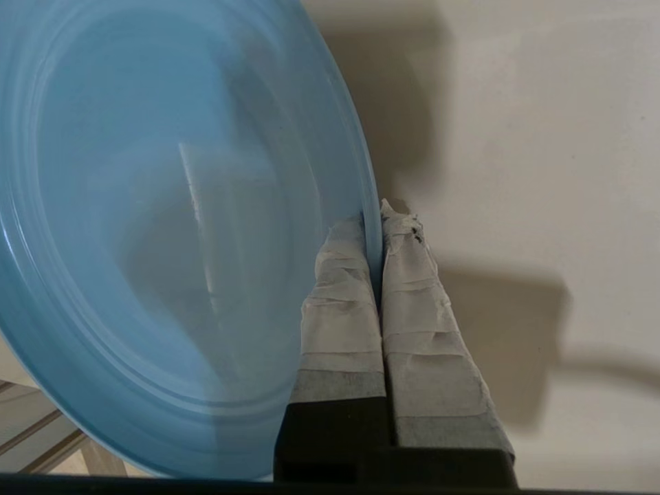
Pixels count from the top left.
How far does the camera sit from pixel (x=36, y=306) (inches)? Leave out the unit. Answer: 7.9
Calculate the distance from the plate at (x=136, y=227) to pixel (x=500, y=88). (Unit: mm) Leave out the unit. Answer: 158
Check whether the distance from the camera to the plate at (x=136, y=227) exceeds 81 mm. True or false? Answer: True.
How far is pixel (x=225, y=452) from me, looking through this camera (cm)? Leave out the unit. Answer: 18.0
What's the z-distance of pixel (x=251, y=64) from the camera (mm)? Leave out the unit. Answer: 148
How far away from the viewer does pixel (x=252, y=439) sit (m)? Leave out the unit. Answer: 0.178
